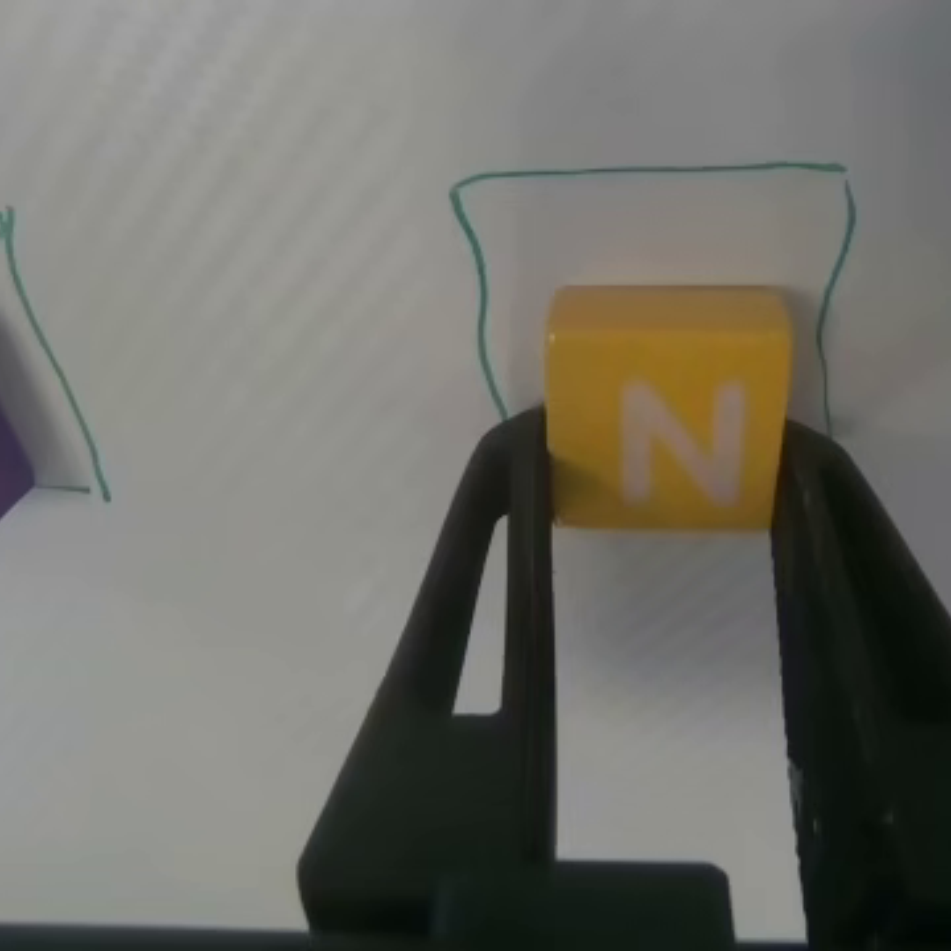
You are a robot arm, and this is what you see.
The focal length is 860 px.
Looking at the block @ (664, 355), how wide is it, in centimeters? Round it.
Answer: 3
